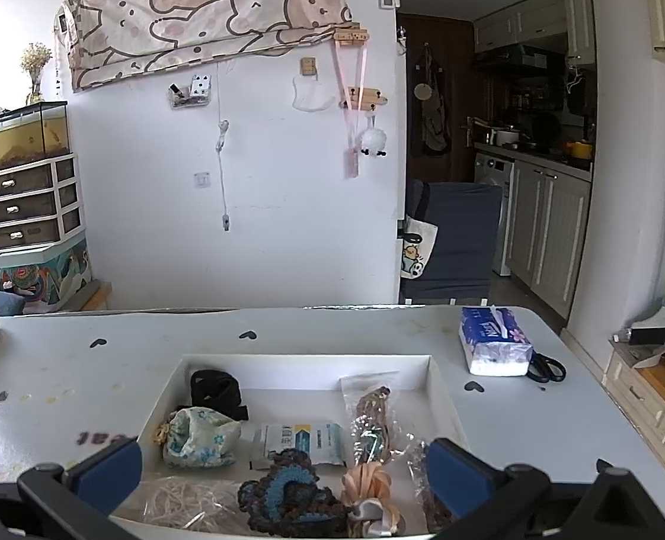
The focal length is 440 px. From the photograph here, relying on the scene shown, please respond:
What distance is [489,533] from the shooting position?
6.0cm

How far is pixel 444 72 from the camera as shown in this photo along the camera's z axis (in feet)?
10.683

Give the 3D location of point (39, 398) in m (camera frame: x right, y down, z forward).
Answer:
(-0.407, 0.168, 0.496)

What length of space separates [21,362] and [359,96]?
1.205m

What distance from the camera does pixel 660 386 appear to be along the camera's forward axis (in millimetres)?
1335

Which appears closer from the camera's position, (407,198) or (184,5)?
(184,5)

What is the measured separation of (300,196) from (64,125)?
873 millimetres

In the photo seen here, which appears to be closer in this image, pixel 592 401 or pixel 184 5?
pixel 592 401

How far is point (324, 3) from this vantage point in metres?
1.209

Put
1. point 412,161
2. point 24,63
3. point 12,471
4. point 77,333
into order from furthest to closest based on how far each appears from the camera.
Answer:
point 412,161
point 24,63
point 77,333
point 12,471

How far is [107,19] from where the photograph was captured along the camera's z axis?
1.175 m

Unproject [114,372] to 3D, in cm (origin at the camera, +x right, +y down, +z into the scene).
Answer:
(-31.4, 14.2, 56.8)

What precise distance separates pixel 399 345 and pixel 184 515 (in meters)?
0.421

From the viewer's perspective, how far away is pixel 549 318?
7.558 feet

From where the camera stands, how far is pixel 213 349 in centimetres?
64.0

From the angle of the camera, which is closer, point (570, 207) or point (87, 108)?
point (87, 108)

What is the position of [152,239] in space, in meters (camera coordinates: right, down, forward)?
(-0.640, -0.123, 1.493)

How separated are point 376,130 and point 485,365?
100.0 cm

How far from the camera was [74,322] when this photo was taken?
718mm

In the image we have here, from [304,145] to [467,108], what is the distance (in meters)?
2.470

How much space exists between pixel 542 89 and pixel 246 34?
2.547 m

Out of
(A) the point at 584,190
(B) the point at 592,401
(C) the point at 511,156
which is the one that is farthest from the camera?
(C) the point at 511,156

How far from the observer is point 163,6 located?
3.899 ft
